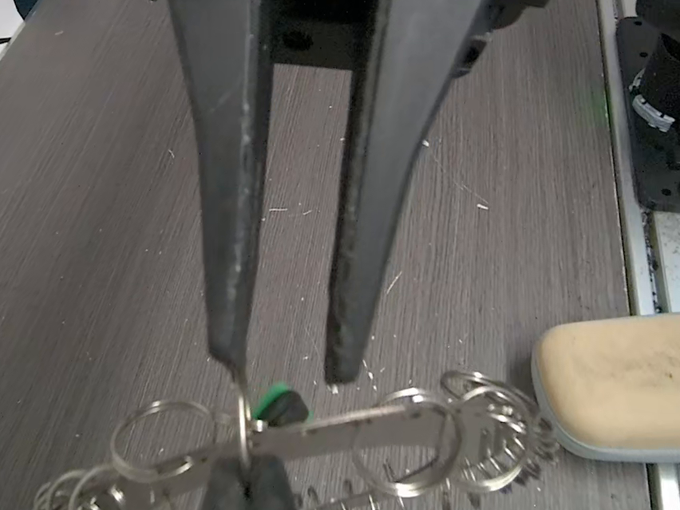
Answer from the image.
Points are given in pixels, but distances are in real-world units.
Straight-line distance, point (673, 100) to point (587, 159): 6.9 centimeters.
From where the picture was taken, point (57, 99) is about 58.1 centimeters away.
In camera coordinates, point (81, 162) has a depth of 52.9 centimeters.
